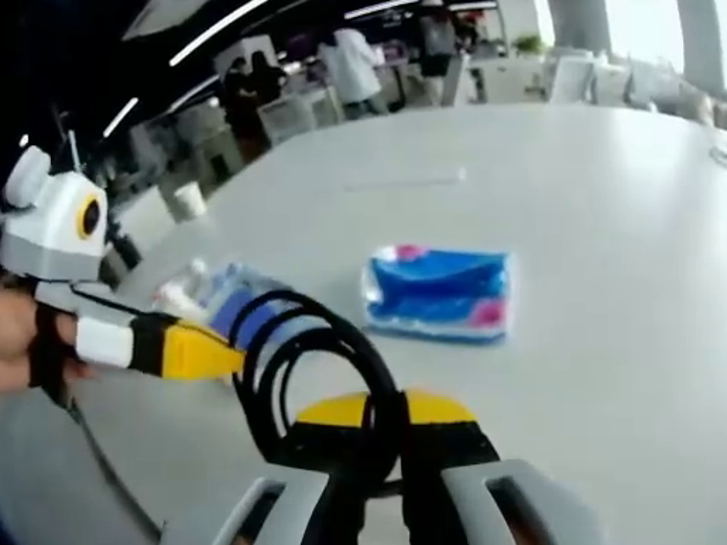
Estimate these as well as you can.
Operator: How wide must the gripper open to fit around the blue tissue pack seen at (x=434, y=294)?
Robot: roughly 13.6 cm
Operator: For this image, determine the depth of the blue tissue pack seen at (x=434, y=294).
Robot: roughly 26.9 cm
